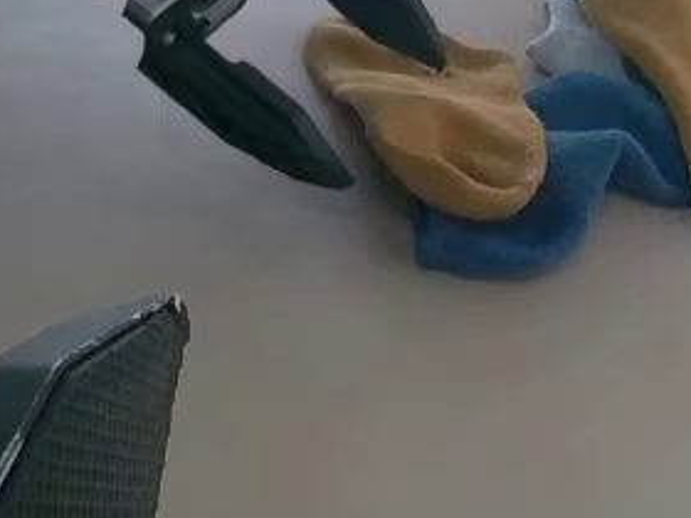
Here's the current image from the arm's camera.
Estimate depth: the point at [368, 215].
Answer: Estimated at 33.7 cm.
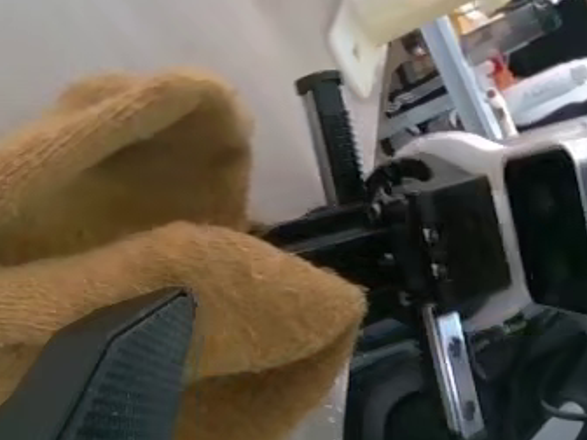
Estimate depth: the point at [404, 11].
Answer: Estimated at 43.8 cm.
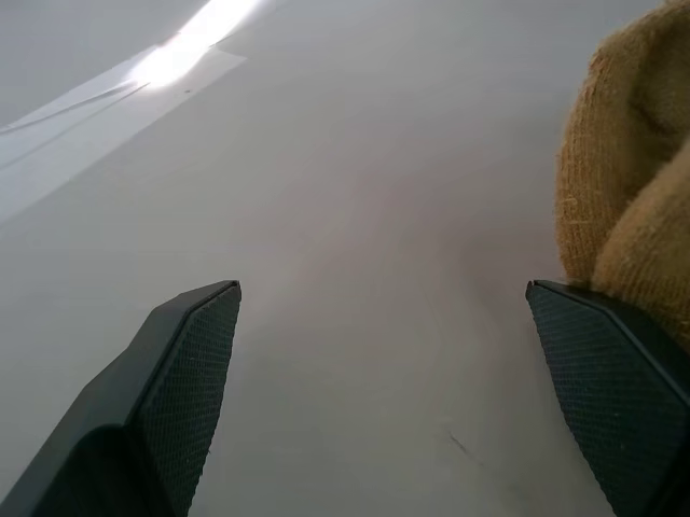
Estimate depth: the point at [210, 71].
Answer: Estimated at 20.2 cm.
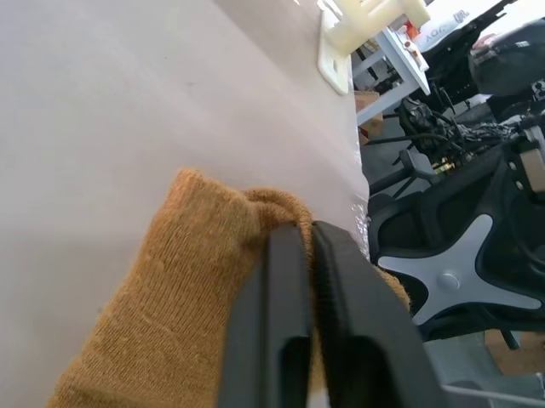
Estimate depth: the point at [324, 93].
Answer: Estimated at 32.3 cm.
